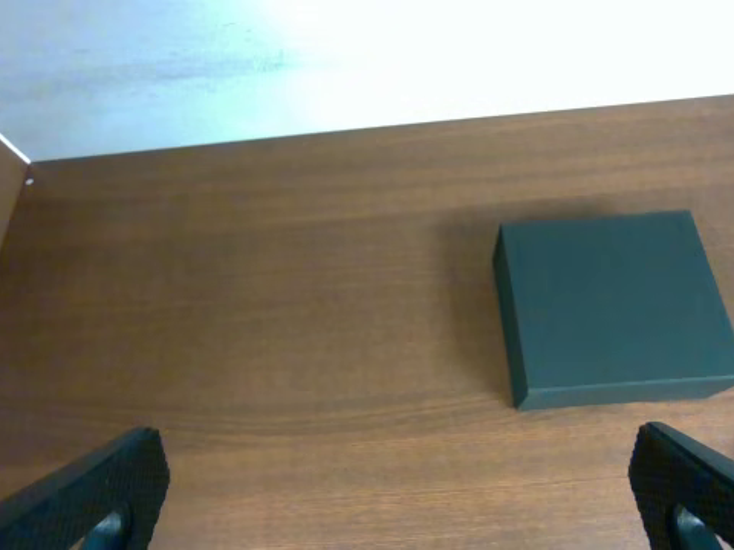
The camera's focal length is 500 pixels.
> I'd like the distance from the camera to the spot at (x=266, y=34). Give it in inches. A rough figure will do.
~23 in
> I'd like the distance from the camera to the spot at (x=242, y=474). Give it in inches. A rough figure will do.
~21 in
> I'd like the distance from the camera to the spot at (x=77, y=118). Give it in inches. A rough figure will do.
~27 in
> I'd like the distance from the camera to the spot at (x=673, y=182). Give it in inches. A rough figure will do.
~24 in
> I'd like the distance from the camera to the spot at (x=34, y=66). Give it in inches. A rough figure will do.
~24 in
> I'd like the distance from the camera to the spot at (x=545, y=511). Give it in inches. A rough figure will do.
~19 in
